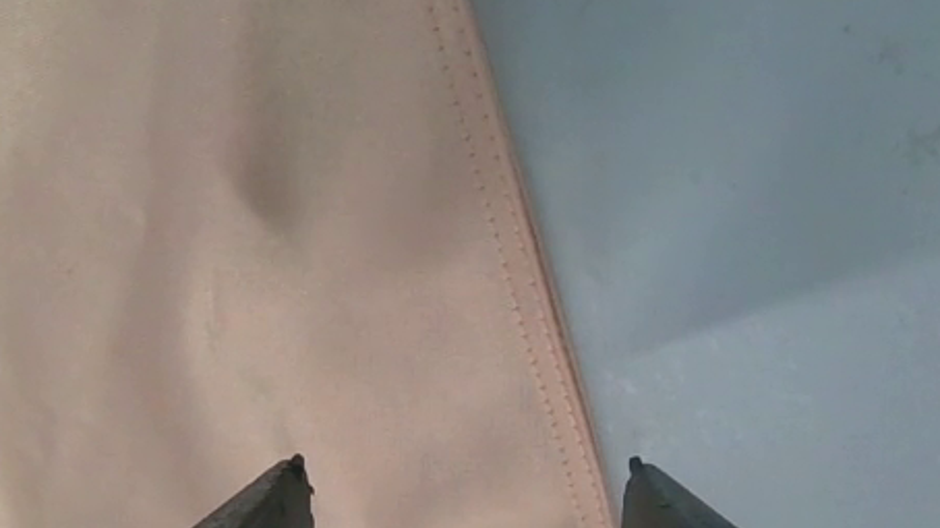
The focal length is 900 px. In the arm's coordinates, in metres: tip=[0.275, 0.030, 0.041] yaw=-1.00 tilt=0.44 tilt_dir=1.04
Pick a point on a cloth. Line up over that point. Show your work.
Cloth: pixel (61, 224)
Spot straight below the gripper: (500, 386)
Offset right in the image: about -0.089 m
Offset up in the image: about 0.028 m
Image right, in the arm's axes = (cos(yaw), sin(yaw)) = (cos(-1.00), sin(-1.00)) = (0.540, -0.841)
Image up, in the arm's axes = (-sin(yaw), cos(yaw)) = (0.841, 0.540)
Move = offset right * image right + offset up * image up = -0.089 * (0.540, -0.841) + 0.028 * (0.841, 0.540) = (-0.025, 0.090) m
Goal = tip + move = (0.275, 0.030) + (-0.025, 0.090) = (0.250, 0.120) m
Distance to move = sqrt((-0.025)^2 + 0.090^2) = 0.093 m
Already lined up (within 0.02 m)? 0.093 >= 0.02, so no
